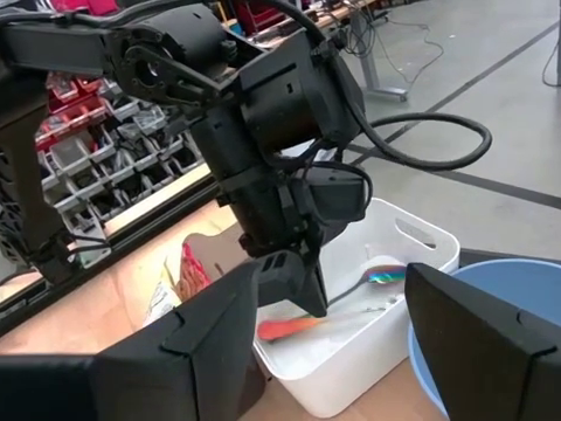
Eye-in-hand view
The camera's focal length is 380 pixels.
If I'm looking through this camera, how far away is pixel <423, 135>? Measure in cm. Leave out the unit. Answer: 236.8
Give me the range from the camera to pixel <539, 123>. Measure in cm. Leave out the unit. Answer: 202.2
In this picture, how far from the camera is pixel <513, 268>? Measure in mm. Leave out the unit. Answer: 296
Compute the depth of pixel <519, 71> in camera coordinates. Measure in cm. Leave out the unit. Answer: 258.7
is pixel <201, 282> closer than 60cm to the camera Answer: yes
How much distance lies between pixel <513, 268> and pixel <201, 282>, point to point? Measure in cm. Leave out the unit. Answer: 26.7
